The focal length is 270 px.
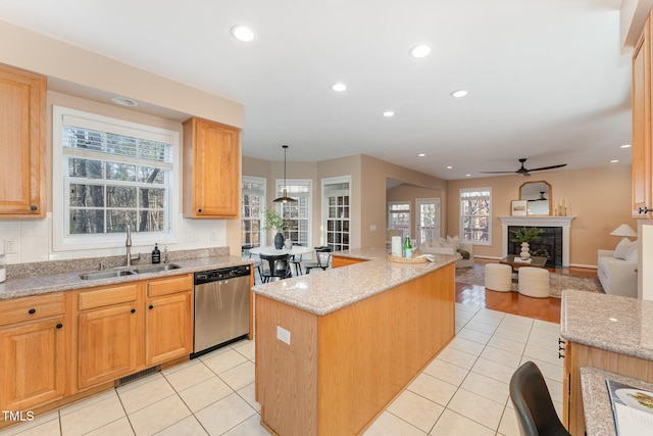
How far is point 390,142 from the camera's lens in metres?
4.94

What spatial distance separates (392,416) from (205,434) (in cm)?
128

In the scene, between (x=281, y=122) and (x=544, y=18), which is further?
(x=281, y=122)

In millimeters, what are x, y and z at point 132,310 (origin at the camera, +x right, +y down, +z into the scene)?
(-1607, 768, 2273)

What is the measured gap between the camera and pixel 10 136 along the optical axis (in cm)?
200

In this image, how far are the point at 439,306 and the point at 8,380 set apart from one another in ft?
11.2

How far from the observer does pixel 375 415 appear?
1945 millimetres

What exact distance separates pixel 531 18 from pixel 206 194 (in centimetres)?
317

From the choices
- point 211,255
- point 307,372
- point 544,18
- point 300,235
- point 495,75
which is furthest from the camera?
point 300,235

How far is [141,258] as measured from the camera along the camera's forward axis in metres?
2.79

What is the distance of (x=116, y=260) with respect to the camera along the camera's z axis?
2652mm

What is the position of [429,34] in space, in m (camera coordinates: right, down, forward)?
(0.76, -1.36, 2.04)

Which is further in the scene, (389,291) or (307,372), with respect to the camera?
(389,291)

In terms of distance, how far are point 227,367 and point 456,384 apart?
2.07 m

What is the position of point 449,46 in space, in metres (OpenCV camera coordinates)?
(0.98, -1.37, 2.19)

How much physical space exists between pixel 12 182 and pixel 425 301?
11.3ft

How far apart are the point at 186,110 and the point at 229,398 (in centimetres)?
271

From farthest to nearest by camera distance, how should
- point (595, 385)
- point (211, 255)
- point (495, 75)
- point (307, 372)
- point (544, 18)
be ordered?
point (211, 255)
point (495, 75)
point (544, 18)
point (307, 372)
point (595, 385)

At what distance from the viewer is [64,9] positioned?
1.85 meters

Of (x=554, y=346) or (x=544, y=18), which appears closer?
(x=544, y=18)

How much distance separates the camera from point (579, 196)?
25.1 feet

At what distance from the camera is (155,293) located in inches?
94.3

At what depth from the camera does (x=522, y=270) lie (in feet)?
16.6
